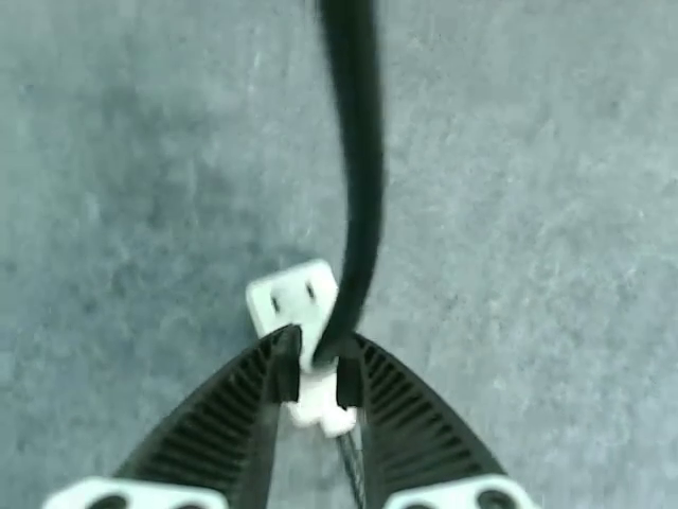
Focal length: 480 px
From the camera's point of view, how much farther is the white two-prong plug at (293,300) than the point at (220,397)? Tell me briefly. Roughly 5.1 centimeters.
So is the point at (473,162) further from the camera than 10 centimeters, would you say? Yes.
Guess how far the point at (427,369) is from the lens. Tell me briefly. About 15.7 centimeters from the camera.
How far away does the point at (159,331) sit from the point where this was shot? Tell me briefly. 15.3 centimeters or so.
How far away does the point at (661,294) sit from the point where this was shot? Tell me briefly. 16.6 centimeters.
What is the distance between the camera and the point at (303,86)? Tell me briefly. Roughly 16.8 centimeters.
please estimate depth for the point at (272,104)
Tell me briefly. About 16.6 centimeters from the camera.
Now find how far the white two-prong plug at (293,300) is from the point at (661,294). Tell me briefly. About 12.7 centimeters, straight-line.
